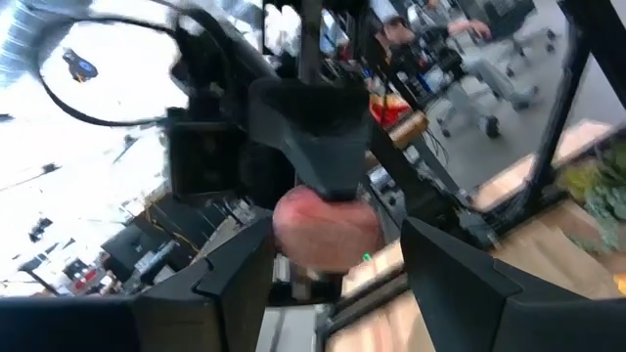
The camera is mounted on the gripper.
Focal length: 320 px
Find the distance between the fruit at (323, 230) and the camera. (in m) Number only.

0.11

Which of pixel (473, 262) and pixel (102, 210) is the camera farther from?

pixel (102, 210)

Say how far the fruit at (323, 230) is from pixel (21, 181). (in m) Number only.

5.15

Pixel (212, 290) is how far from pixel (473, 262)? (in m) Number only.

0.06

Going by depth from the camera, is pixel (212, 290) the nearer one relative to pixel (413, 313)? Write 1 for yes and 0 for no.

1

For this image, determine the depth of pixel (21, 181). (in m) Number only.

3.82

distance camera pixel (102, 163)
(in m) Number only.

4.19

